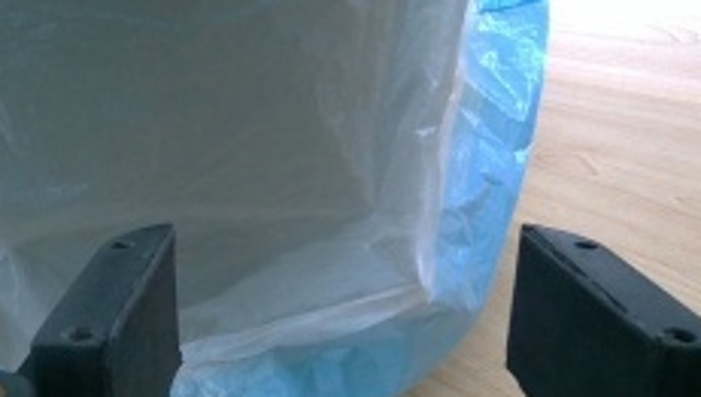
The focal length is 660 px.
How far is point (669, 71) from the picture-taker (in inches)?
16.19

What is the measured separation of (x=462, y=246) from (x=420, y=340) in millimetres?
33

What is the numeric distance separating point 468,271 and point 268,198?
7.3cm

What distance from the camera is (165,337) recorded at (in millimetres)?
98

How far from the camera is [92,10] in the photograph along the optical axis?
141 mm

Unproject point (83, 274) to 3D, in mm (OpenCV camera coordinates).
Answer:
(-37, 10, 88)

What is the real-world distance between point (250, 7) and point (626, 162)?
0.243m

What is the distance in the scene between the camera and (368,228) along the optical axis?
18.8cm

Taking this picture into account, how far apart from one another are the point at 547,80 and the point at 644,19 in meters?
0.117

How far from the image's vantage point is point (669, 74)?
409mm

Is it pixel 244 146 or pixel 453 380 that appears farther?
pixel 453 380

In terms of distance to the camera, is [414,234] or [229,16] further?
[414,234]

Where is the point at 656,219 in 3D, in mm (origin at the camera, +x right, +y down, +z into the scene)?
(129, 10, 293)

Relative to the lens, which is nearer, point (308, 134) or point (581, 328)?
point (581, 328)

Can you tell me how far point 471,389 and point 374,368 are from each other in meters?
0.046

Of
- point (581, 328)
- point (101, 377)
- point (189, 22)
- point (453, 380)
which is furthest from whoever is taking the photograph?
point (453, 380)

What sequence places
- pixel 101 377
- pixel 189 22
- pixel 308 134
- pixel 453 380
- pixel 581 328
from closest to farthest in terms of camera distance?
1. pixel 101 377
2. pixel 581 328
3. pixel 189 22
4. pixel 308 134
5. pixel 453 380

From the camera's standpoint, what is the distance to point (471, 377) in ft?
0.760

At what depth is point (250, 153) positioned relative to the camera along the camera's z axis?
170mm

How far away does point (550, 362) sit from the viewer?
3.73 inches

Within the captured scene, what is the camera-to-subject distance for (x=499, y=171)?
0.222 m

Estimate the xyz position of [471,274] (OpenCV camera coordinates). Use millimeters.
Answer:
(38, 24, 213)

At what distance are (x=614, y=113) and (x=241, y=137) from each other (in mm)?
271
